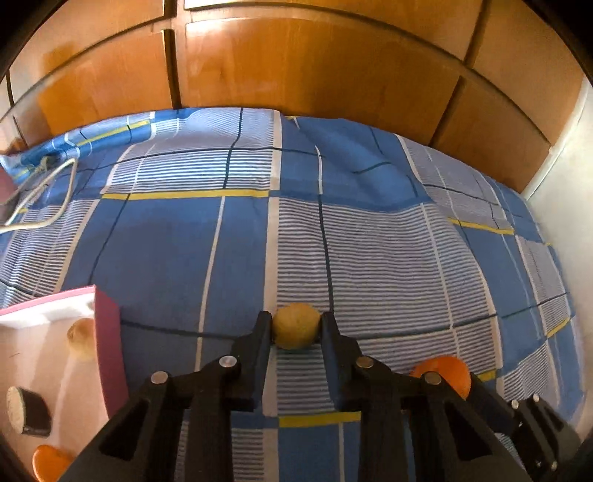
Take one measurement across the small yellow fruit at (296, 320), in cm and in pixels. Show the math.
Actual size ~ 2.4 cm
Endpoints: (296, 302), (296, 349)
Apparent size = 349 - 302 = 47 px
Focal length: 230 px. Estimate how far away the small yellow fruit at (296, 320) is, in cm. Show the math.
Depth = focal length * actual size / apparent size = 230 * 2.4 / 47 = 11.7 cm
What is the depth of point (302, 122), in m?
0.235
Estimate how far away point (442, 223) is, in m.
0.164
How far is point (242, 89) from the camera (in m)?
0.219
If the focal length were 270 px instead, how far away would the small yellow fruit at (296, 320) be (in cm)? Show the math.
Depth = focal length * actual size / apparent size = 270 * 2.4 / 47 = 13.8 cm
